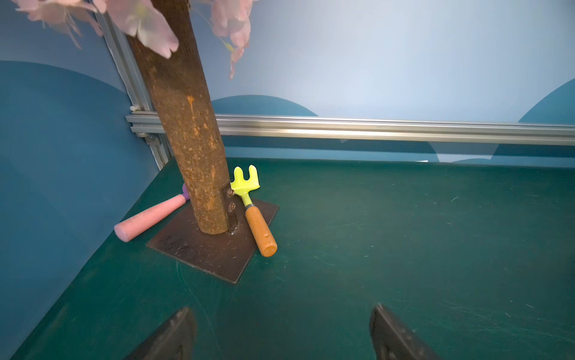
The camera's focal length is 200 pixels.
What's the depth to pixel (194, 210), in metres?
0.284
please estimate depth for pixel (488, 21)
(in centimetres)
34.4
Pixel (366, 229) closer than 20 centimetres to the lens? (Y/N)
N.
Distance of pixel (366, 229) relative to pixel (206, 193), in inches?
9.6
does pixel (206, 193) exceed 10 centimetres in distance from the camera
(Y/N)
Y.
